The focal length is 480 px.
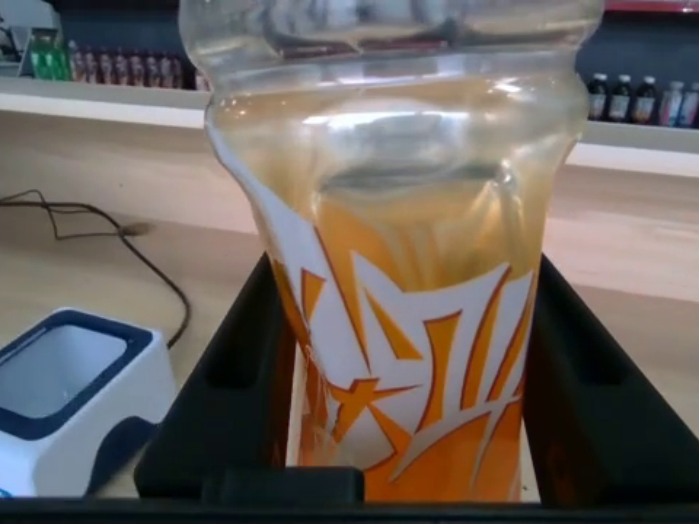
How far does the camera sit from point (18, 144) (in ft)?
2.27

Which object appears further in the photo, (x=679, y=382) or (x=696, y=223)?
(x=696, y=223)

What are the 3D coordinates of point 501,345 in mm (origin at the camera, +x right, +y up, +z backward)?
(27, -15, -84)

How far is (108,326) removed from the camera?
0.32m

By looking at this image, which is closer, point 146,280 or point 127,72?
point 146,280

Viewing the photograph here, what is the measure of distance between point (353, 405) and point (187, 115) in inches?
18.46

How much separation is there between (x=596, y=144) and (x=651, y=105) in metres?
1.57

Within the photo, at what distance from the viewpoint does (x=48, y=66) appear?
1.98 meters

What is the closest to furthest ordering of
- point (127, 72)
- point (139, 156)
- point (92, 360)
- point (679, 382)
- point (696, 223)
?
point (92, 360)
point (679, 382)
point (696, 223)
point (139, 156)
point (127, 72)

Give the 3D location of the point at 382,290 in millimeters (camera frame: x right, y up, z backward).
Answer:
(5, -5, -78)

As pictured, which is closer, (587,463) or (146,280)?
(587,463)

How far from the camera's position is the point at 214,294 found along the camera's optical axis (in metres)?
0.49

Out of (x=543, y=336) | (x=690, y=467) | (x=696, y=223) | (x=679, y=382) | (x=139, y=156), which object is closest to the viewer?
(x=690, y=467)

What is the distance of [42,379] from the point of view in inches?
11.15

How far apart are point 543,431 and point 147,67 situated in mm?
2337

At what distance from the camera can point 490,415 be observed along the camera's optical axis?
0.291 ft

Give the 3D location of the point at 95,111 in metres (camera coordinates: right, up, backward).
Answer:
(-0.275, 0.163, -0.524)

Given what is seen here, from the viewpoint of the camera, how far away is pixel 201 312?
462 mm

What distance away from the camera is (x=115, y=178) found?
66.4 cm

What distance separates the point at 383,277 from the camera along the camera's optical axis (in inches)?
3.06

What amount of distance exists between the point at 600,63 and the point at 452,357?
2.09 m

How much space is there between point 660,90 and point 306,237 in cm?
213.8

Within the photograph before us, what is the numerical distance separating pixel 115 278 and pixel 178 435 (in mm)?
502
